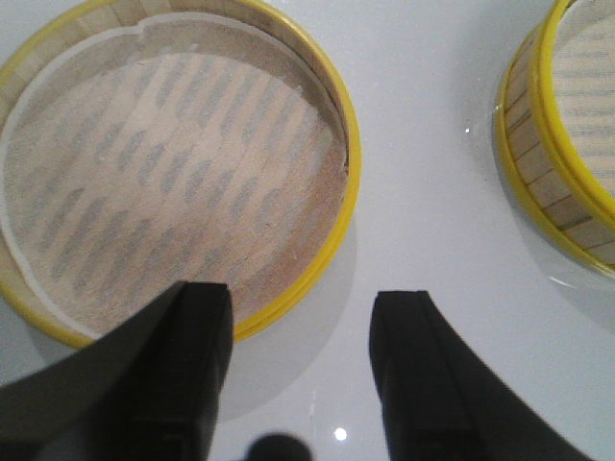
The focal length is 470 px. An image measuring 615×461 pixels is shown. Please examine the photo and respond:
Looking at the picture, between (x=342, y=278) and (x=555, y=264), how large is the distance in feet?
0.466

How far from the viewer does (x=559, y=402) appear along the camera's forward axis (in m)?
0.294

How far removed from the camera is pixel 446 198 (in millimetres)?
326

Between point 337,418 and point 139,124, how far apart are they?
0.226 meters

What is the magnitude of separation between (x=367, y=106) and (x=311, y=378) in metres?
0.192

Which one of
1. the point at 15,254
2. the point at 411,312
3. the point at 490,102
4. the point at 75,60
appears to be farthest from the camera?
the point at 490,102

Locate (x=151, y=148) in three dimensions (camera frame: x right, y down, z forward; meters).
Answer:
(-0.103, -0.040, 0.310)

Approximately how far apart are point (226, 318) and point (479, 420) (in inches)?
2.23

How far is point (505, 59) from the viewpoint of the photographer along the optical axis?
353 mm

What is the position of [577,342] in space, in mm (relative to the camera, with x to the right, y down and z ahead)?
(172, 85, 303)

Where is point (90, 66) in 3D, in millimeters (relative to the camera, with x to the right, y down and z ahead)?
(-143, -93, 311)

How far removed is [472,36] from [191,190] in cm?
23.8

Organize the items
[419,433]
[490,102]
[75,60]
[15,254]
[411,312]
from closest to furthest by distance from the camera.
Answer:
[419,433] → [411,312] → [15,254] → [75,60] → [490,102]

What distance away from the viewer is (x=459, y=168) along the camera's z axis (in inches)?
13.05

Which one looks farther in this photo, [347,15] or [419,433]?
[347,15]

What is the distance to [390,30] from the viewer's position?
0.359 metres

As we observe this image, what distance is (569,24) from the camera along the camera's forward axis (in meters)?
0.315

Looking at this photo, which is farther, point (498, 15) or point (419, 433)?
point (498, 15)

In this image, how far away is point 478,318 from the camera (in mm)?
306

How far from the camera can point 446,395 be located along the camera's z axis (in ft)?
0.258

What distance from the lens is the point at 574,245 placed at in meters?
0.303

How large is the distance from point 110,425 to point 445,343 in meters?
0.060
